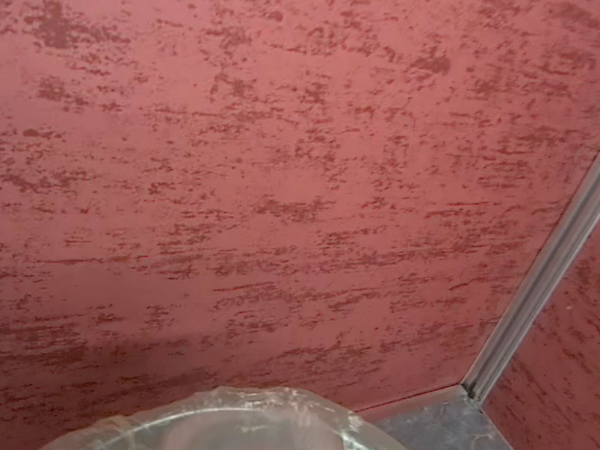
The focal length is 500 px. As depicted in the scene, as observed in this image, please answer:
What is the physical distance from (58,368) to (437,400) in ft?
1.798

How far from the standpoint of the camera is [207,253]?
43.6 centimetres

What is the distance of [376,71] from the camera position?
40.7 centimetres

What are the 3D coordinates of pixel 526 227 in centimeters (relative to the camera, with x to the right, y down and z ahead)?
(30.6, 0.4, 65.4)

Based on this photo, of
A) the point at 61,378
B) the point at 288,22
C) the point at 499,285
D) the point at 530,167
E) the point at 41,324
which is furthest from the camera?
the point at 499,285

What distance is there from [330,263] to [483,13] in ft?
0.839

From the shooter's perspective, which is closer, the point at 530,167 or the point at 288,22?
the point at 288,22

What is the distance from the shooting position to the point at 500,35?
0.443 meters

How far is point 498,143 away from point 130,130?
1.221 ft

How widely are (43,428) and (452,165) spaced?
45.4cm

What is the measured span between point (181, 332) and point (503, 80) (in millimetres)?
378

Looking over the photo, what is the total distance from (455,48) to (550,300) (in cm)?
46.2

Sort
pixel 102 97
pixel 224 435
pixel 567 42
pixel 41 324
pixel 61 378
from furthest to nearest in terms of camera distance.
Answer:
1. pixel 567 42
2. pixel 61 378
3. pixel 41 324
4. pixel 102 97
5. pixel 224 435

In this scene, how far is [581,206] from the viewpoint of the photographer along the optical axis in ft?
2.180

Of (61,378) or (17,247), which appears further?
(61,378)

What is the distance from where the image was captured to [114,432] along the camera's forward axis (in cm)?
27.0

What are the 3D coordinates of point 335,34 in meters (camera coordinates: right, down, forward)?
(0.028, -0.129, 0.372)

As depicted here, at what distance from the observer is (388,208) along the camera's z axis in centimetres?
50.6

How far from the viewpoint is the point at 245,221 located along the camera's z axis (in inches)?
17.06

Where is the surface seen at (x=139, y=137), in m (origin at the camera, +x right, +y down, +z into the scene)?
(-0.107, -0.055, 0.355)

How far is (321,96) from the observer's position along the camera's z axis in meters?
0.397

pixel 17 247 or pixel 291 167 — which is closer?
pixel 17 247

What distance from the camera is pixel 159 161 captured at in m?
0.370
